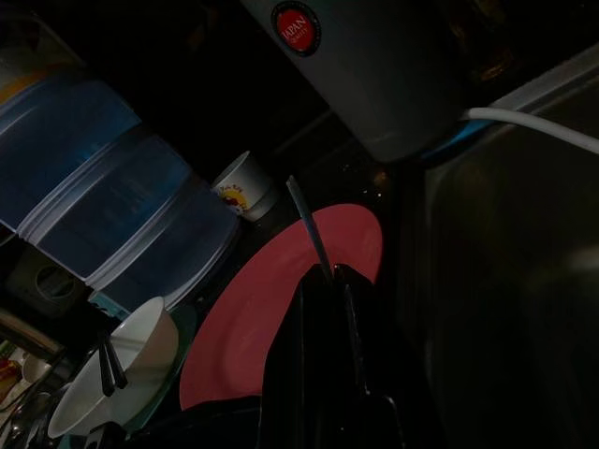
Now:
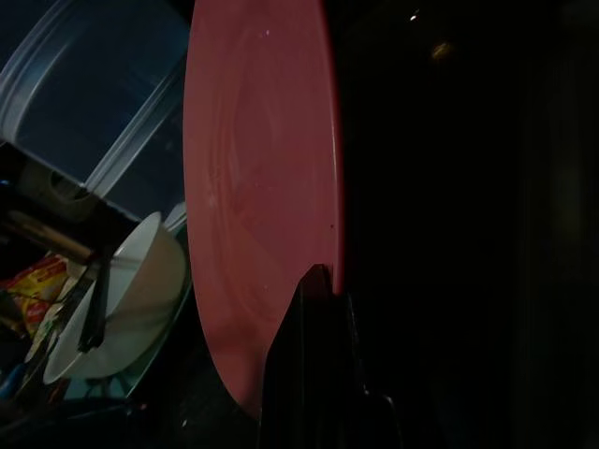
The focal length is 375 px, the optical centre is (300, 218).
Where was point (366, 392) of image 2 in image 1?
on the gripper
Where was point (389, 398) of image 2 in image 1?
on the gripper
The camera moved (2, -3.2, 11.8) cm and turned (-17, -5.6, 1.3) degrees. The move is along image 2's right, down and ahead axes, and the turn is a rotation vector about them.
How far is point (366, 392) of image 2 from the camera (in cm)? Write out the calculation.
In image 1: it moves with the camera, so can't triangulate
Depth ≈ 6.6 cm
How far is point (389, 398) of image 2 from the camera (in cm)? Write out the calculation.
In image 1: it moves with the camera, so can't triangulate
Depth ≈ 6.4 cm
